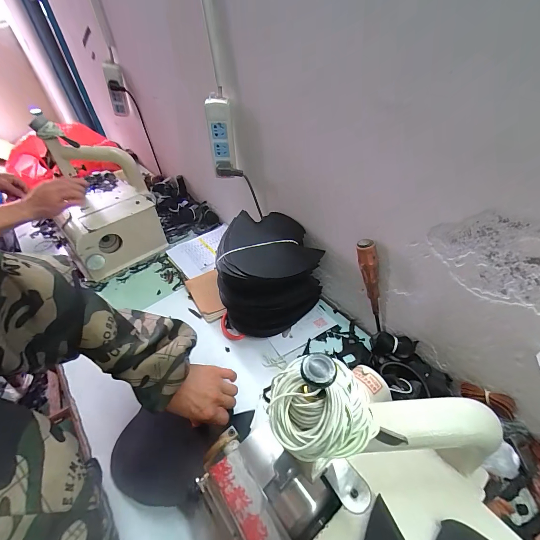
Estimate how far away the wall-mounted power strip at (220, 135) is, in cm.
66.0
